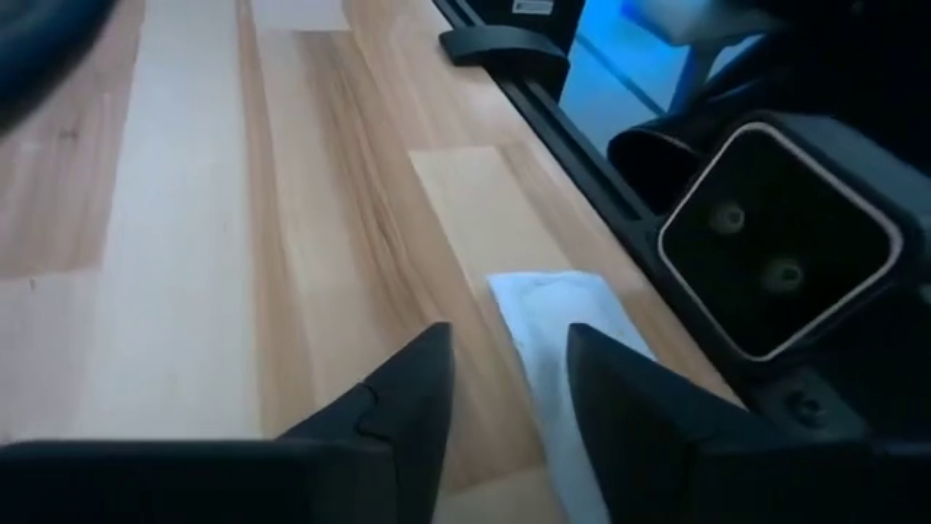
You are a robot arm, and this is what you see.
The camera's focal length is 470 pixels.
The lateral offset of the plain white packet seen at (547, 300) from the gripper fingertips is 0.011 m to the right.
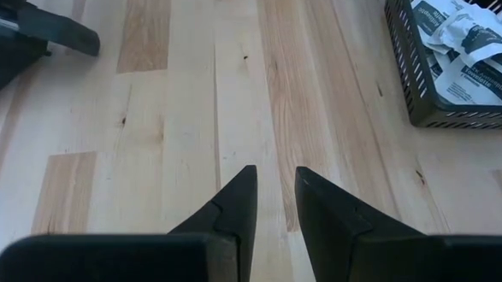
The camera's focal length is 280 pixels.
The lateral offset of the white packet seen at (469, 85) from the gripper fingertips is 0.156 m to the right.
